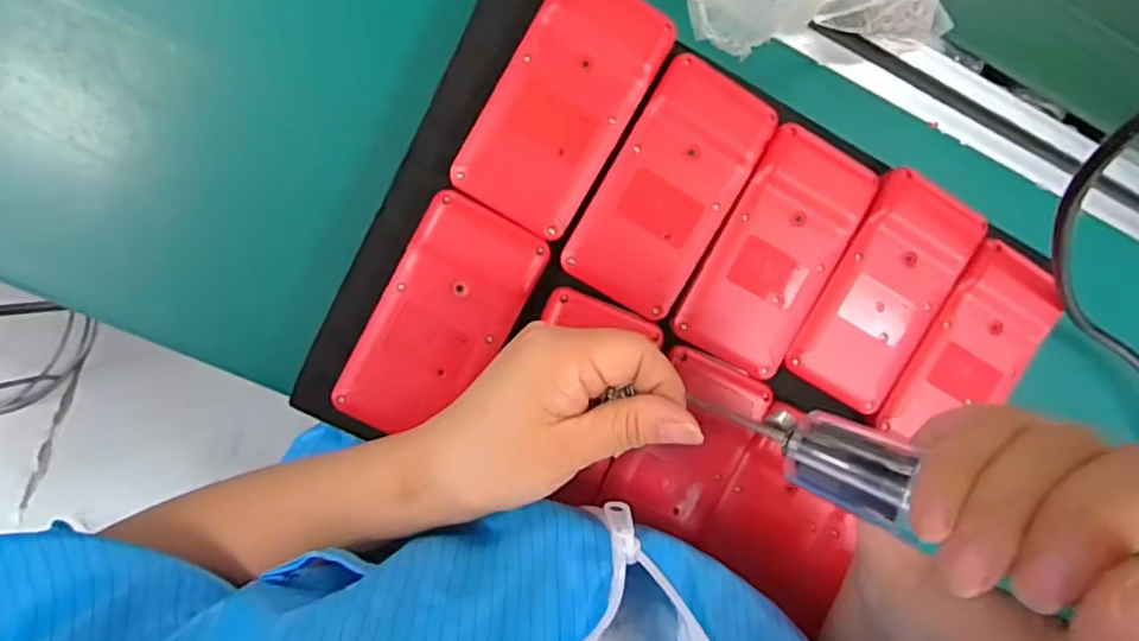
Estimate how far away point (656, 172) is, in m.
0.32
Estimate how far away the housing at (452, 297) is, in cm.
32.2
